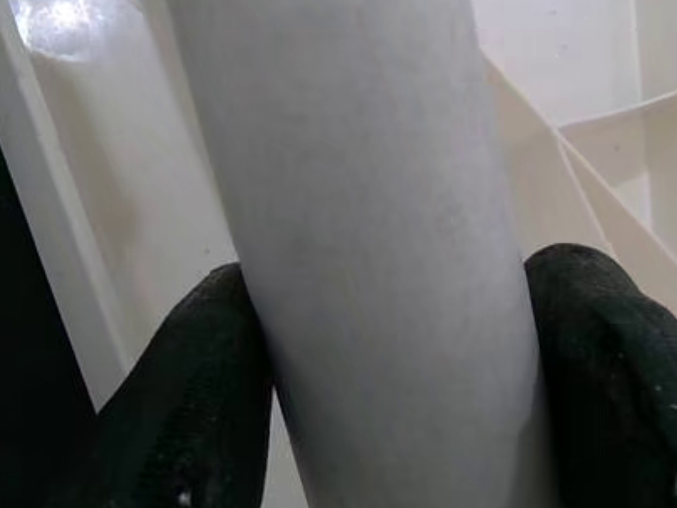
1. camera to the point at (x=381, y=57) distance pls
6.7cm
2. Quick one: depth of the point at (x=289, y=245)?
7.3cm
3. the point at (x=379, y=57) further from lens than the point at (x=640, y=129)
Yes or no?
no
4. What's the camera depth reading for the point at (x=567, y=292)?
7.8cm
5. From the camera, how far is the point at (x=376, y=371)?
7.3cm
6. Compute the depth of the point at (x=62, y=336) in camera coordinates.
14.2cm
